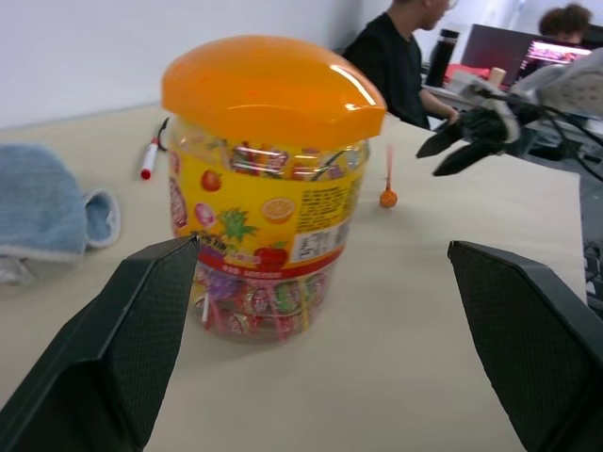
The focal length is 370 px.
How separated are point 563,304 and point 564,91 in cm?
45.1

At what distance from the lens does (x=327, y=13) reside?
0.896m

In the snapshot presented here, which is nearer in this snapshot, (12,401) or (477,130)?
(12,401)

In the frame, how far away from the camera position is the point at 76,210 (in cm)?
32.7

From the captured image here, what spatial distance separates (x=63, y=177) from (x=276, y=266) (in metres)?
0.236

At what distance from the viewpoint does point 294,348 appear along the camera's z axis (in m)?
0.282

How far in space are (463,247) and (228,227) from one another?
0.148 metres

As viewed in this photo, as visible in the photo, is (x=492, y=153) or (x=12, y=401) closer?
(x=12, y=401)

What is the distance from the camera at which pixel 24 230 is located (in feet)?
1.024

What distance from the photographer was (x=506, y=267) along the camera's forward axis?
0.252 feet

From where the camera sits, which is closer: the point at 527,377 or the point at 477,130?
the point at 527,377

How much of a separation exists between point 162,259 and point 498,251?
0.077 meters

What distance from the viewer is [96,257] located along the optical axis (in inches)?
13.18

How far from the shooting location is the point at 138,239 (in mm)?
359

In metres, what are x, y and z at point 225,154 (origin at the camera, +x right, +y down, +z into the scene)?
(-0.041, -0.039, 0.200)

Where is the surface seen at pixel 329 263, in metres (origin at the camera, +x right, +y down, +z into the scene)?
(0.019, 0.025, 0.258)

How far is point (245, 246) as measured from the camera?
0.224 meters

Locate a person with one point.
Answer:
(396, 46)
